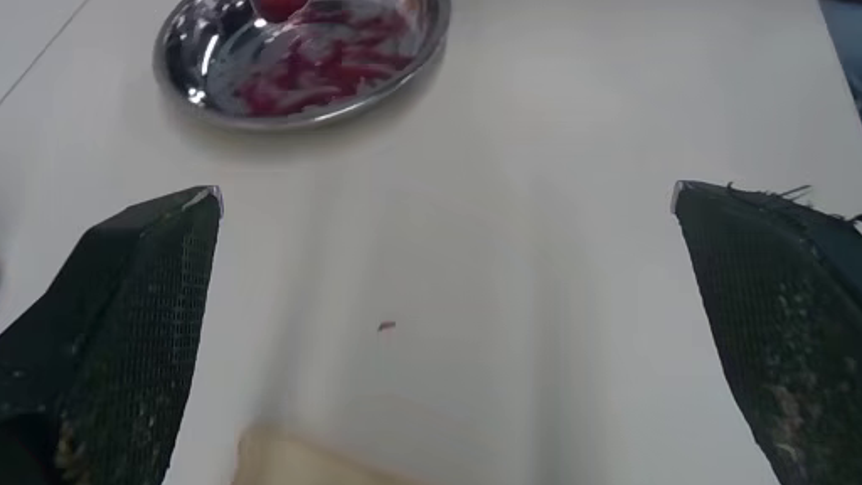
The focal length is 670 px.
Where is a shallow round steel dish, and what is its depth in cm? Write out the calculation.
Position in the image: (315, 69)
Endpoints: (155, 70), (448, 7)
Size in pixels = √((448 - 155)² + (70 - 7)²) = 300 px
Actual size ≈ 13.8 cm
Depth = focal length · actual size / size in pixels = 670 · 13.8 / 300 = 30.8 cm
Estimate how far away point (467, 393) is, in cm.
20.5
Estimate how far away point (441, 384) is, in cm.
20.8
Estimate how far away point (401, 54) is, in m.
0.317
